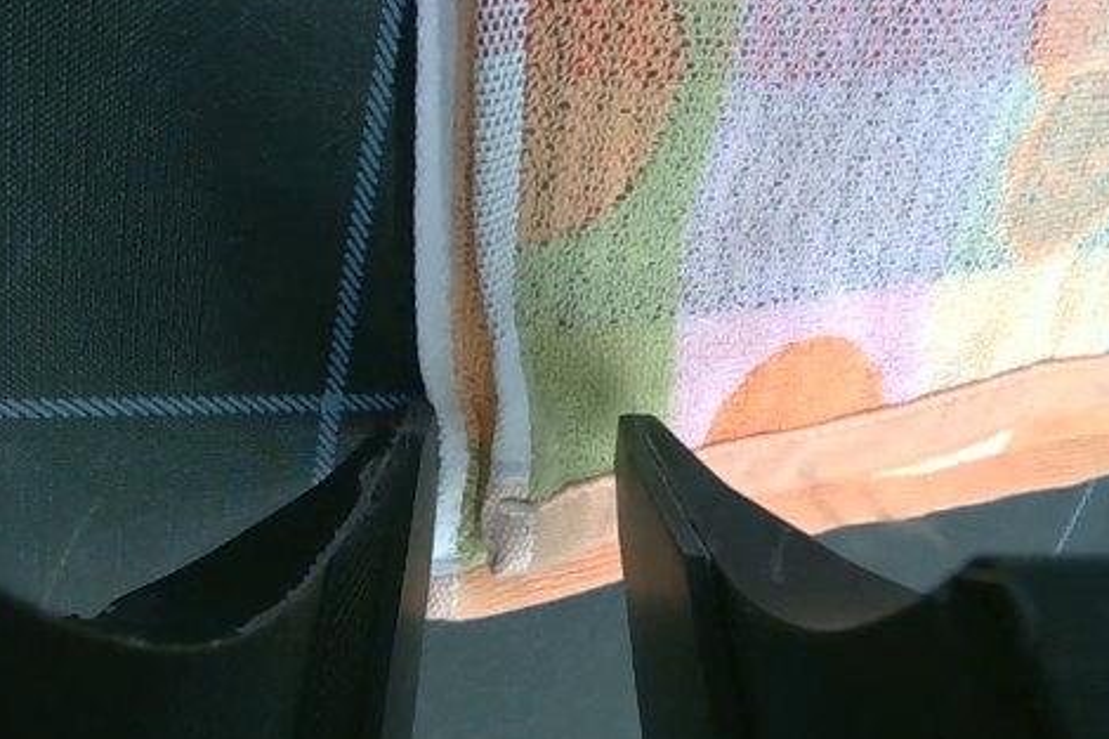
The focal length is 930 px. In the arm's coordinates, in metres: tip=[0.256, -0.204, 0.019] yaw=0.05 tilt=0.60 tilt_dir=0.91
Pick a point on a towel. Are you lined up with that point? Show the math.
Towel: at (860, 79)
Going straight down, the gripper lands at: (520, 430)
Error right in the picture ≈ 0.059 m
Error up in the picture ≈ 0.052 m
Picture right, in the arm's axes = (cos(yaw), sin(yaw)) = (cos(0.05), sin(0.05)) = (0.999, 0.050)
Picture up, in the arm's axes = (-sin(yaw), cos(yaw)) = (-0.050, 0.999)
Move = error right · picture right + error up · picture up = 0.059 · (0.999, 0.050) + 0.052 · (-0.050, 0.999) = (0.056, 0.055) m
Goal = tip + move = (0.256, -0.204) + (0.056, 0.055) = (0.312, -0.149) m
Length of the move = √(0.056² + 0.055²) = 0.078 m
Lined up (within 0.02 m)? 0.078 ≥ 0.02, so no
